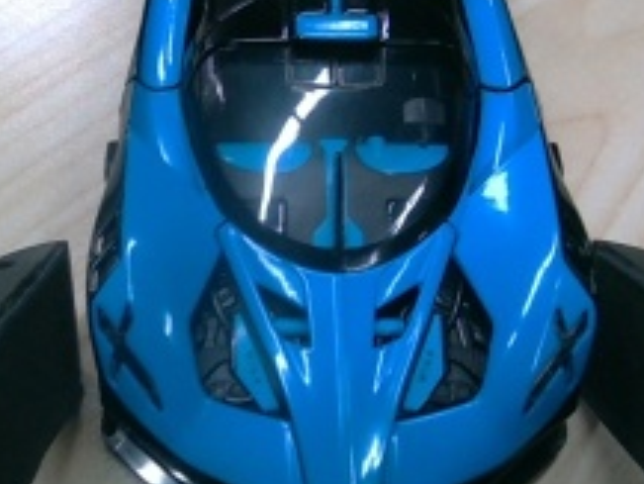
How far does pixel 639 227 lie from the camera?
4.89 inches

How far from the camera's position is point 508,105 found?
85mm

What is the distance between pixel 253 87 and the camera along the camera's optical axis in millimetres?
78

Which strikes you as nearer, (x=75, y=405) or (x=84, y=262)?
(x=75, y=405)

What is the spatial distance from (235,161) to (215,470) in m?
0.036

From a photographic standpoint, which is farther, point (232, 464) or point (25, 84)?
point (25, 84)

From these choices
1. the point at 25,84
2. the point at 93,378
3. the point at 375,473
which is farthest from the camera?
the point at 25,84

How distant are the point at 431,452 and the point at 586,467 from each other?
0.145ft

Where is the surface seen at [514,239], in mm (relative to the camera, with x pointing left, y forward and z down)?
(-23, 78, 0)

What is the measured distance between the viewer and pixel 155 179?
77 mm

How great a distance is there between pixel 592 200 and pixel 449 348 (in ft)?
0.216

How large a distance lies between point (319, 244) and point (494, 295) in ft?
0.069

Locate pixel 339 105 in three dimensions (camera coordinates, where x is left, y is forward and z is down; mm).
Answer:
(-2, 78, -17)

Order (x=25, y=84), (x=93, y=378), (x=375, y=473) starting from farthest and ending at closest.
(x=25, y=84) > (x=93, y=378) > (x=375, y=473)

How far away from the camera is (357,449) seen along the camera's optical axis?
0.070 metres

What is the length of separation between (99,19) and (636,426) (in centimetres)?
12.5

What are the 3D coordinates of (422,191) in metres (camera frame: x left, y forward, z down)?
(-0.012, 0.078, -0.006)

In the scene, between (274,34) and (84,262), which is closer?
(274,34)

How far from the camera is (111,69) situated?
0.428ft

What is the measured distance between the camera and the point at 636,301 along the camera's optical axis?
8.2 cm

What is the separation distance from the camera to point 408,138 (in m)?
0.079

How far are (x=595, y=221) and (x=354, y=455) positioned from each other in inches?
3.00

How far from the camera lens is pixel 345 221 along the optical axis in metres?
0.076
